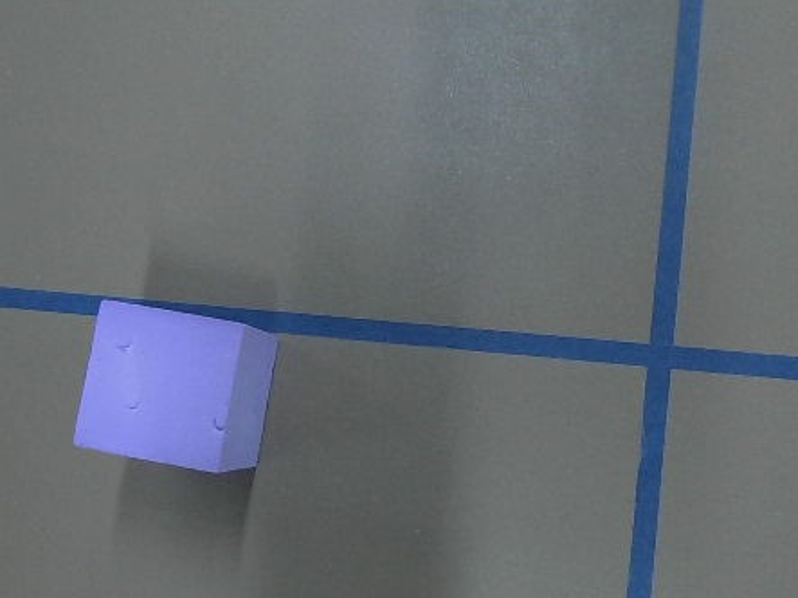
the purple block how wide
7.8cm.
Along the viewing direction, how far away is the purple block?
33.1cm.
